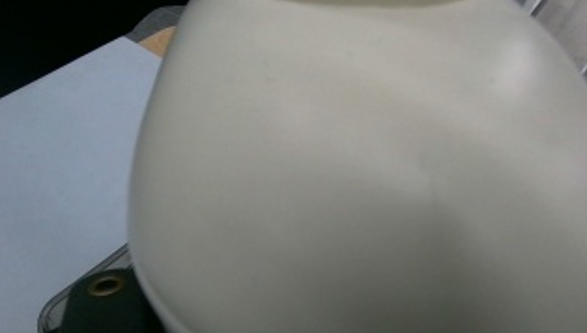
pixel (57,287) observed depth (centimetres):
24.7
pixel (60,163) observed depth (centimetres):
31.3
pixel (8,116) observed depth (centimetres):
34.7
